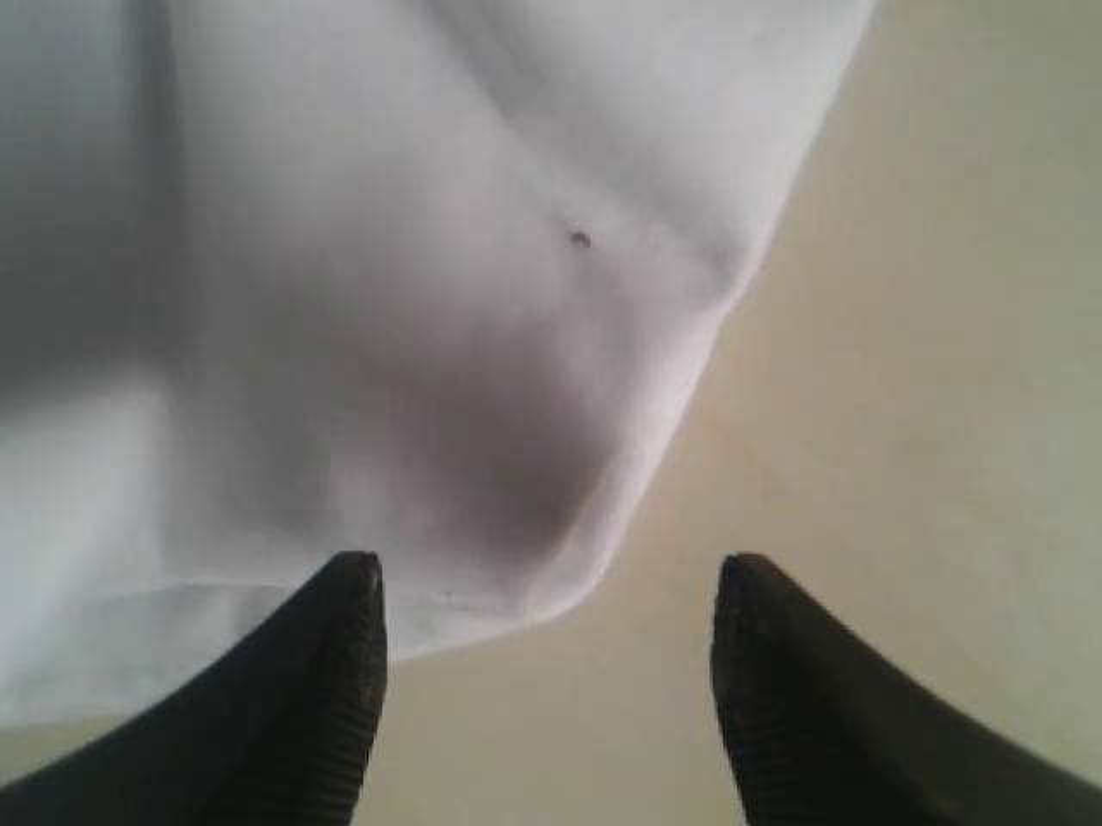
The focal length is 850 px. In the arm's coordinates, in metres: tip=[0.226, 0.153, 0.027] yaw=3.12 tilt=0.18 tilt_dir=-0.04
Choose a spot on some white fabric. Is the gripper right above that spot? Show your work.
White fabric: pixel (407, 271)
Where the gripper would land: (577, 494)
Error right in the image ≈ -0.031 m
Error up in the image ≈ 0.038 m
Image right, in the arm's axes = (cos(yaw), sin(yaw)) = (cos(3.12), sin(3.12)) = (-1.000, 0.022)
Image up, in the arm's axes = (-sin(yaw), cos(yaw)) = (-0.022, -1.000)
Move = error right × image right + error up × image up = -0.031 × (-1.000, 0.022) + 0.038 × (-0.022, -1.000) = (0.030, -0.039) m
Goal = tip + move = (0.226, 0.153) + (0.030, -0.039) = (0.256, 0.114) m
Distance to move = √(0.030² + (-0.039)²) = 0.049 m
Lined up (within 0.02 m)? 0.049 ≥ 0.02, so no
